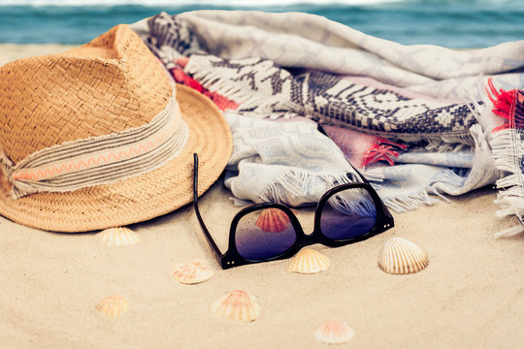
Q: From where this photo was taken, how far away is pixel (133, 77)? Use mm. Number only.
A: 590
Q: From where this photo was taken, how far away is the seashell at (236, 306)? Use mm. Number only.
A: 503
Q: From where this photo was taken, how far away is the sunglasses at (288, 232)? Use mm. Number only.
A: 557
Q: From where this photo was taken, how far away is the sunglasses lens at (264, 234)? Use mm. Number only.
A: 554
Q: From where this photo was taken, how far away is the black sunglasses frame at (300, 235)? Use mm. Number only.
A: 555
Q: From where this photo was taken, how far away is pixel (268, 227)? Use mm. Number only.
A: 554
